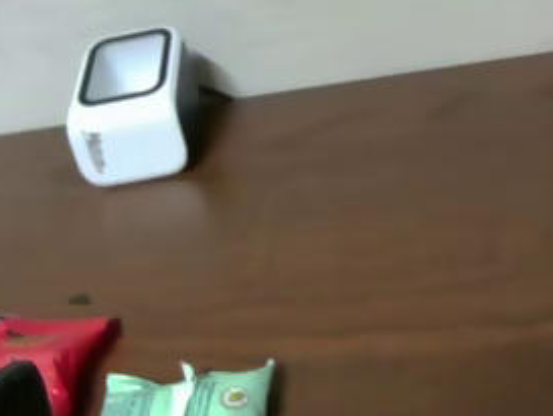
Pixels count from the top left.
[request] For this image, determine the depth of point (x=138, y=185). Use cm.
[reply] ~54.1 cm.
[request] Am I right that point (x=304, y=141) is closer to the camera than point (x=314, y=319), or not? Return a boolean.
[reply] False
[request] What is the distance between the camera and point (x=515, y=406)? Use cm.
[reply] ~27.7 cm.
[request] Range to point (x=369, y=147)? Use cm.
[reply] ~49.9 cm.
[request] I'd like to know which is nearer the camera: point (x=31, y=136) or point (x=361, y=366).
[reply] Point (x=361, y=366).
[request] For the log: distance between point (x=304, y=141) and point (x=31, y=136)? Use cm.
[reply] ~30.6 cm.
